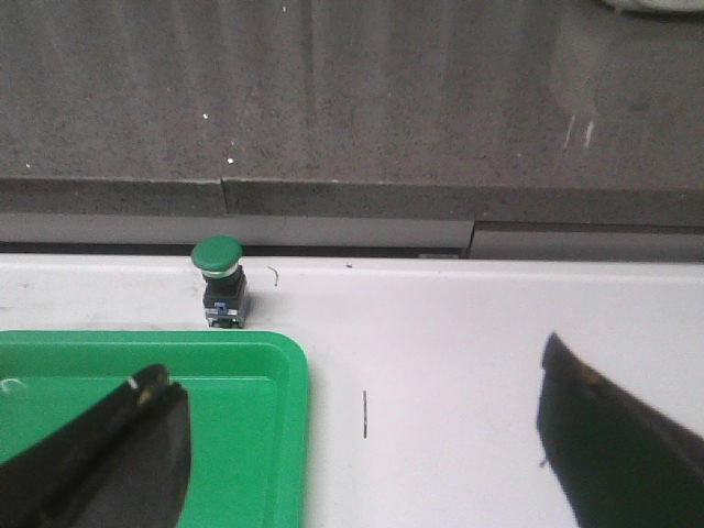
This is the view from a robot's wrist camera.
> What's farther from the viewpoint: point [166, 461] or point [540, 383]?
Point [540, 383]
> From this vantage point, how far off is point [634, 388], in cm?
42.2 centimetres
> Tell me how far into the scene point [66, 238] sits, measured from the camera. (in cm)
51.7 centimetres
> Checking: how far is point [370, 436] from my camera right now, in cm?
38.9 centimetres
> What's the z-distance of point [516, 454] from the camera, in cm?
38.1 centimetres
